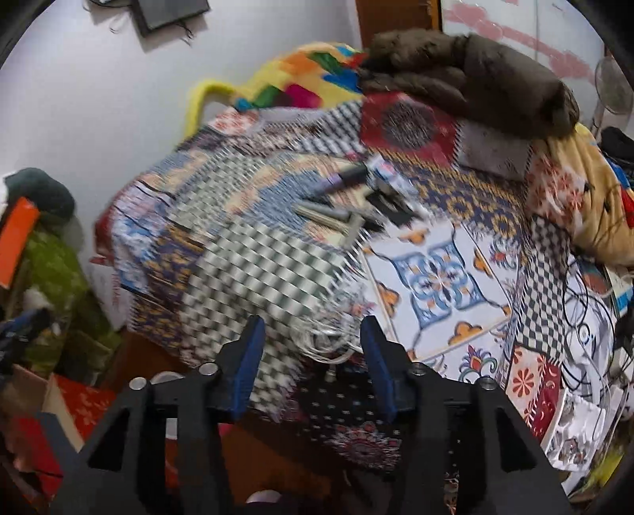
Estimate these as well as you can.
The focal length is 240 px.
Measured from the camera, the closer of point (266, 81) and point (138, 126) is point (266, 81).
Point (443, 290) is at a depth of 23.5 centimetres.
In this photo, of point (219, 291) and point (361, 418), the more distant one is point (219, 291).
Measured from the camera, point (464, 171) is 36.3 centimetres away.
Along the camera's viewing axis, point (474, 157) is 34.7 centimetres out.
